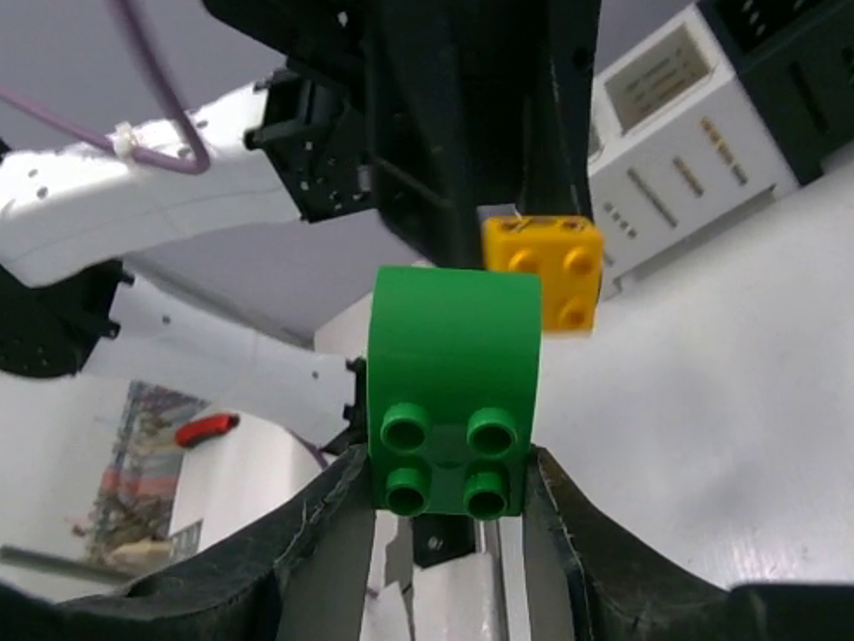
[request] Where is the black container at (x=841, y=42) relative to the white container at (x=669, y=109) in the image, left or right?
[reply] Right.
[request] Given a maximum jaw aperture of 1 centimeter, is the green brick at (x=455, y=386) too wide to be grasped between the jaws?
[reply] Yes.
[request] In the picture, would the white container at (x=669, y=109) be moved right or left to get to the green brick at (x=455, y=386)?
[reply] Left.
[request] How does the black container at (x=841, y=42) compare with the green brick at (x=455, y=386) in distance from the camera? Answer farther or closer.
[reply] Farther.
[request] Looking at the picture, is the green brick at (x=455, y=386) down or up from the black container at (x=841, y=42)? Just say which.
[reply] Down.
